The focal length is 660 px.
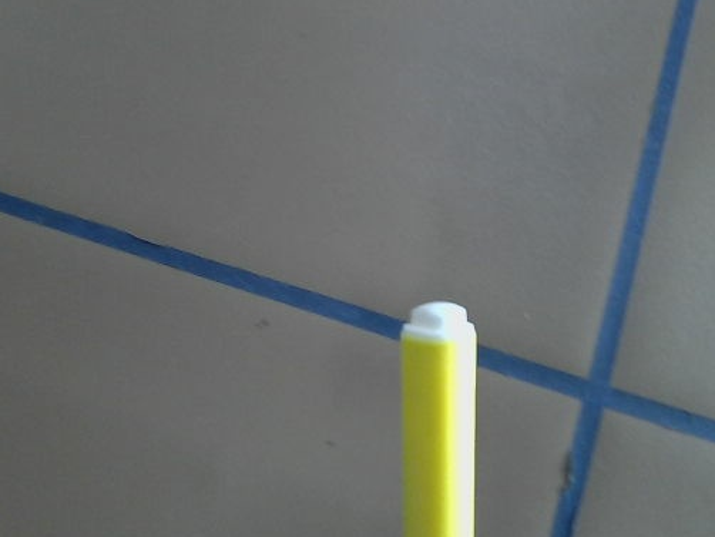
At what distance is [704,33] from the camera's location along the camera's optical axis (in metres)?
0.349

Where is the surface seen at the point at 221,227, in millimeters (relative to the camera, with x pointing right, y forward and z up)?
(-69, 339, 21)

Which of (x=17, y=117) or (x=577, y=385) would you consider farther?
(x=17, y=117)

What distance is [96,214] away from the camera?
0.346 metres

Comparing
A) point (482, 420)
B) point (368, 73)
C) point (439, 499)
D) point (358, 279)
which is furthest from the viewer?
point (368, 73)

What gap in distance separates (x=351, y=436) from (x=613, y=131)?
204 millimetres

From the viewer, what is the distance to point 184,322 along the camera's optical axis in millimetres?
326

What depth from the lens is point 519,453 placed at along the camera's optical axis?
0.298m

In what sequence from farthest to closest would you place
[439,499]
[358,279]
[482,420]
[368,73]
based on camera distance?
1. [368,73]
2. [358,279]
3. [482,420]
4. [439,499]

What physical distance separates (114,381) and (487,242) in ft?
0.635

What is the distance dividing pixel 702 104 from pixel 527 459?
0.205m

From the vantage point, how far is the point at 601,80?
346 mm

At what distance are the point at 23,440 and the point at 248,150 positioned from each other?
0.586 feet

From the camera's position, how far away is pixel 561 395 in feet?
0.996

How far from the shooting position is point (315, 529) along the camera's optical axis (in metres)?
0.296

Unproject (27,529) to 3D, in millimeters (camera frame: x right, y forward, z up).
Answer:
(-150, 305, -119)

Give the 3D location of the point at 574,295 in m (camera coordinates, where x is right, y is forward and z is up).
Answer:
(0.105, 0.316, -0.013)

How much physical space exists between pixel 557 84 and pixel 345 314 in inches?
6.55

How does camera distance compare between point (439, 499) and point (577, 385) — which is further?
point (577, 385)

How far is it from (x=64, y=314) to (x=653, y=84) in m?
0.325

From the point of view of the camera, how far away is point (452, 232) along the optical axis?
0.329 meters

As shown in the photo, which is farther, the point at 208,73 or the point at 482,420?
the point at 208,73

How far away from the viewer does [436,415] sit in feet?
0.413
